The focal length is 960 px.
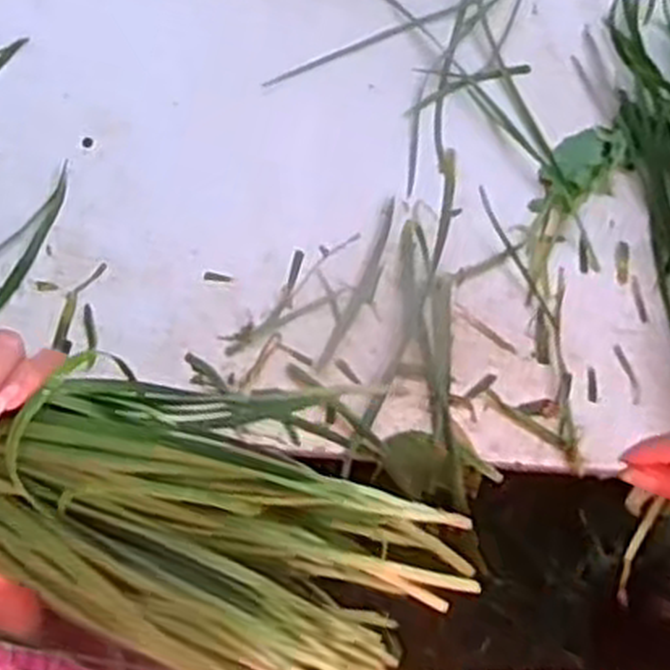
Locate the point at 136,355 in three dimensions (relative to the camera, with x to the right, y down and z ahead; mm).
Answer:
(-124, 11, 592)

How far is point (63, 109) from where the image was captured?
2.056ft

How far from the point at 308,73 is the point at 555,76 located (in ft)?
0.546

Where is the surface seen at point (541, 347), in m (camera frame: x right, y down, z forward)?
(0.124, 0.004, 0.606)

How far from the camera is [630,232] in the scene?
62.1cm

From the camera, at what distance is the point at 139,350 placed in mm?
593

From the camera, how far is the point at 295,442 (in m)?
0.587

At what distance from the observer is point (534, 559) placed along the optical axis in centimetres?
81.4

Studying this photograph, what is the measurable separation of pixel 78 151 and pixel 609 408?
371 mm

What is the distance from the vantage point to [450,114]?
0.639 metres

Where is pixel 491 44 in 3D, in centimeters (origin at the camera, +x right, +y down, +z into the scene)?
(10.6, -20.0, 65.0)

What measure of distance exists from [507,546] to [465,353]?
262mm

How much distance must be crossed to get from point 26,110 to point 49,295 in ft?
0.439

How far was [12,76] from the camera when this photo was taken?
634 mm

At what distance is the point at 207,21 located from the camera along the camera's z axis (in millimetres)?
647

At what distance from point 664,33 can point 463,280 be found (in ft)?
0.729

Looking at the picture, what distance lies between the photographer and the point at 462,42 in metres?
0.649

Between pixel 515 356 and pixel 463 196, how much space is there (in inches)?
4.21
